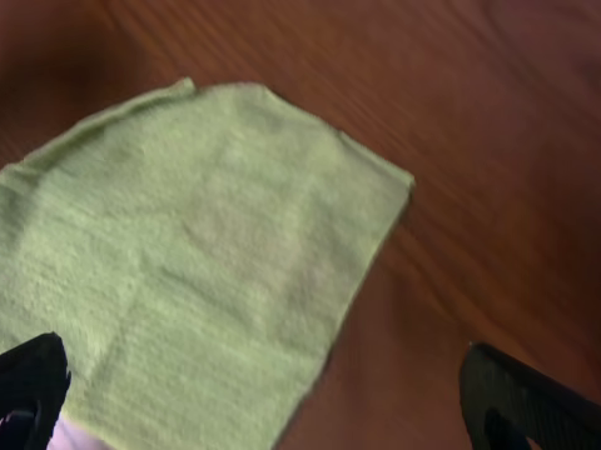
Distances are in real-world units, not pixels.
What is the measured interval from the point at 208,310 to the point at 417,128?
226mm

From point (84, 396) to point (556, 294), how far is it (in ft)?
1.202

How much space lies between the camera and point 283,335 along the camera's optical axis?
1.004ft

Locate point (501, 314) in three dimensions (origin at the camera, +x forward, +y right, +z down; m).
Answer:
(0.325, 0.152, 0.068)

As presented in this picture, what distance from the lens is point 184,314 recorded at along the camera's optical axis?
30.4 centimetres

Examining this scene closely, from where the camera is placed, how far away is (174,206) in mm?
320

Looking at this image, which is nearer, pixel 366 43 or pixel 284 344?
pixel 284 344

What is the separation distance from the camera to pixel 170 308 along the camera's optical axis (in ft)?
0.998

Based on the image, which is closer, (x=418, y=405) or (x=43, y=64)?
(x=418, y=405)

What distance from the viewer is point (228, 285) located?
31.1cm

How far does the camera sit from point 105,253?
308 millimetres

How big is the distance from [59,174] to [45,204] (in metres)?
0.027

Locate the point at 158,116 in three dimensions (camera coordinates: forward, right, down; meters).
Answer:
(0.332, -0.120, -0.092)

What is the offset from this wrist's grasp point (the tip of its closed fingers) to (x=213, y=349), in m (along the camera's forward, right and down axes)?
(0.207, -0.056, 0.060)

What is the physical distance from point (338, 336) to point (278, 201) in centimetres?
11.4

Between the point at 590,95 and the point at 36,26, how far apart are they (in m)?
0.484

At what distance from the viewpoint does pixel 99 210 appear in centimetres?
31.4

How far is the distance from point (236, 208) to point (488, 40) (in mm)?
263

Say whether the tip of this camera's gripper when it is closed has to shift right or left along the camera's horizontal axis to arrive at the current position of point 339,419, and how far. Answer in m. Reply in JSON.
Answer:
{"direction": "right", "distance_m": 0.038}

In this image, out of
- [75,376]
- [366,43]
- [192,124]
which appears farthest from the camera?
[366,43]

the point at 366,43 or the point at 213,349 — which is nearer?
the point at 213,349

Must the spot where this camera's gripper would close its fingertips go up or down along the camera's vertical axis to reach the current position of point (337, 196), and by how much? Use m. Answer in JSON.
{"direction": "up", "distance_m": 0.057}

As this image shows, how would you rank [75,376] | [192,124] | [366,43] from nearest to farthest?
[75,376], [192,124], [366,43]

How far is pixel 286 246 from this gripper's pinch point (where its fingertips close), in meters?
0.225

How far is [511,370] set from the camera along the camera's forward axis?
83 millimetres

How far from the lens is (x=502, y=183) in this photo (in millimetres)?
343

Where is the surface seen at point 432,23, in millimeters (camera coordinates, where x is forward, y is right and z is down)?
(365, 114, -177)
